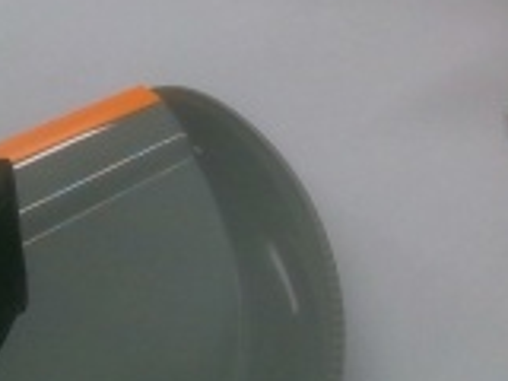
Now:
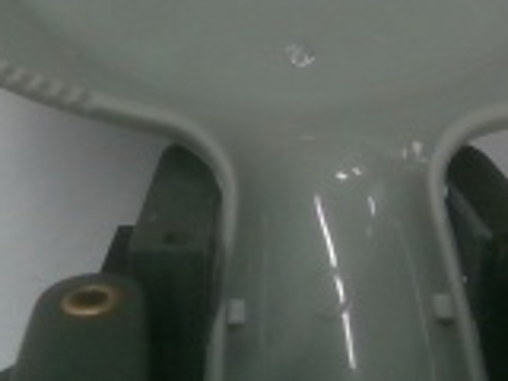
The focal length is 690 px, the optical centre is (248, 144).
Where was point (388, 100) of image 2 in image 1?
out of view
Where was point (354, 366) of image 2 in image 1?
out of view
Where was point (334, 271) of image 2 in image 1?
out of view
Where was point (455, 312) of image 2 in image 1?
out of view
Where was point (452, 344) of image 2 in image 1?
out of view
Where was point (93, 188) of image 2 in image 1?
out of view
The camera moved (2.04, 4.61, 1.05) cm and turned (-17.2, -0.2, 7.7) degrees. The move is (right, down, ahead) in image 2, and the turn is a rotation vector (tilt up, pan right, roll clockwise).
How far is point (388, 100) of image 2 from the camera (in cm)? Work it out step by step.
In image 1: out of view, so can't triangulate
Estimated depth ~ 10.8 cm
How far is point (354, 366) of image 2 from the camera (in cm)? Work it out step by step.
In image 1: out of view, so can't triangulate
Estimated depth ~ 7.3 cm
